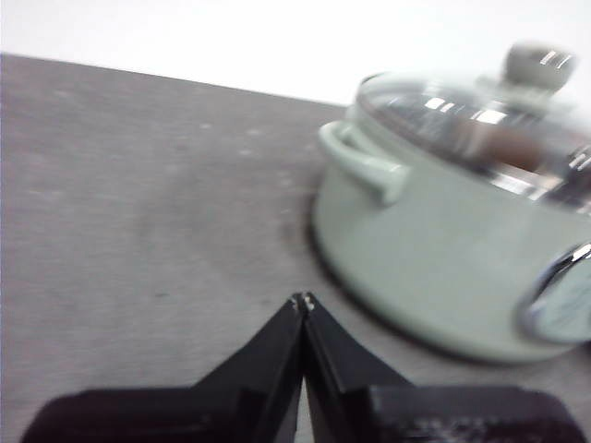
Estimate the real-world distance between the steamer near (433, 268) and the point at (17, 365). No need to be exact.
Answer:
around 24 cm
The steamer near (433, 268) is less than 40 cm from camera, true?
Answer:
yes
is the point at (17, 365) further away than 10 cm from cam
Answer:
yes
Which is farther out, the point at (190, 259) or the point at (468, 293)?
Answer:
the point at (190, 259)
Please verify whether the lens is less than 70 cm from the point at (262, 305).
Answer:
yes
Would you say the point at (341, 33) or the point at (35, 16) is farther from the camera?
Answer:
the point at (341, 33)
